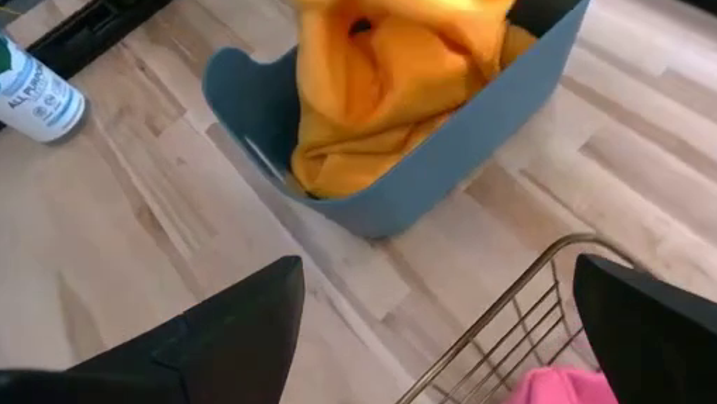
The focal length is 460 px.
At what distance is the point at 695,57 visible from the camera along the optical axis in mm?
368

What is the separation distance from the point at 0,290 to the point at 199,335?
0.54 meters

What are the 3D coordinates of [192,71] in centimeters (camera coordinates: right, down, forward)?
(-19.0, -15.2, 54.7)

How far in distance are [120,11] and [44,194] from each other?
24.8 centimetres

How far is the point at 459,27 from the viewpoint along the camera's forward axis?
30.3 cm

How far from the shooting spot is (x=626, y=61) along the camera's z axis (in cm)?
38.6

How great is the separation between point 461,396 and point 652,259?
171 millimetres

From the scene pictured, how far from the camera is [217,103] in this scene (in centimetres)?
34.5

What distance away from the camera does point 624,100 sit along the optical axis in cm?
37.2

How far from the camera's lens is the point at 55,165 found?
54.5cm

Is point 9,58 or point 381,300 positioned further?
point 9,58

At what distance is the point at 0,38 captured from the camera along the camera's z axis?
473mm

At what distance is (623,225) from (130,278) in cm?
43.2

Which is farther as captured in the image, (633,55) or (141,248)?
(141,248)

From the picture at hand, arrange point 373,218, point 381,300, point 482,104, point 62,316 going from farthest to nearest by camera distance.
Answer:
point 62,316
point 381,300
point 373,218
point 482,104

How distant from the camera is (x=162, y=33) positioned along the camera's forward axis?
59.3 cm

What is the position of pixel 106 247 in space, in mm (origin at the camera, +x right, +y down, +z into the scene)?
(-245, 44, 471)

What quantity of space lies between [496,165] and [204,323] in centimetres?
34.4

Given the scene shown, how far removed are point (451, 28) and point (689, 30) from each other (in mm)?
249

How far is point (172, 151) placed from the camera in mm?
501

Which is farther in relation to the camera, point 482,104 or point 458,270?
point 458,270

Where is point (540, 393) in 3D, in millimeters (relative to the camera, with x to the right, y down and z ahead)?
(114, 120, 276)

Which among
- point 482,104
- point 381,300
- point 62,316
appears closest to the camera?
point 482,104
